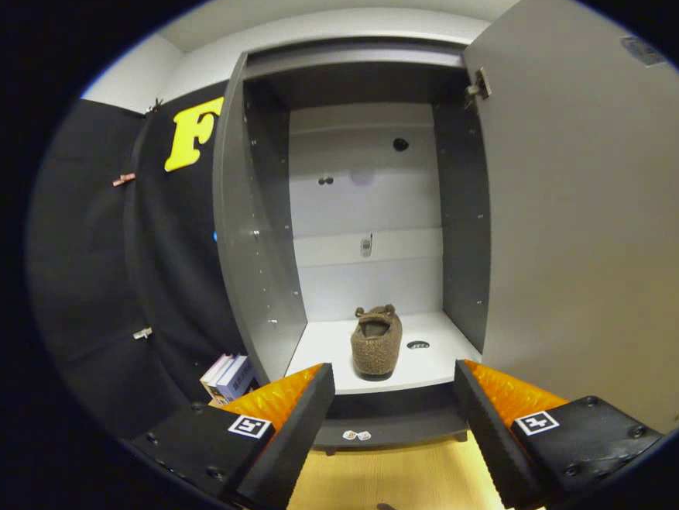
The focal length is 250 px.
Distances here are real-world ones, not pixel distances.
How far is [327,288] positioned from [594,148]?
0.578 m

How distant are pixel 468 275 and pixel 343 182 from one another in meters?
0.361

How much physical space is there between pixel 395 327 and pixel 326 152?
464mm

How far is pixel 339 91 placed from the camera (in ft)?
1.502

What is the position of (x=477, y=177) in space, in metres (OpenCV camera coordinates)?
(0.205, -0.140, 0.332)

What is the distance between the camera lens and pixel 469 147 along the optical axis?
342 millimetres

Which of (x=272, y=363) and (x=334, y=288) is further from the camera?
(x=334, y=288)

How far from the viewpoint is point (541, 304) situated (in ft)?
0.662

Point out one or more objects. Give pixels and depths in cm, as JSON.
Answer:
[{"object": "shoe cabinet", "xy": [259, 265], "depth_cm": 37.9}]

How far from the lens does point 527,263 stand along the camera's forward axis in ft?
0.744

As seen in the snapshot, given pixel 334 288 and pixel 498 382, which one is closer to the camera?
pixel 498 382

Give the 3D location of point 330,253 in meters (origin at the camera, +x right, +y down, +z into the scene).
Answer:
(-0.020, -0.003, 0.587)

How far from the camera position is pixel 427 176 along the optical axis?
547 mm

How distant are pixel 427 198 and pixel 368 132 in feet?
0.773

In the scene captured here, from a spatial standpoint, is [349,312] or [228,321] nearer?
[349,312]

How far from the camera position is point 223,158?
0.267 metres

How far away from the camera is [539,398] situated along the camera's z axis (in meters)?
0.067

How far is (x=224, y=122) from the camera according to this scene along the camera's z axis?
0.255 meters
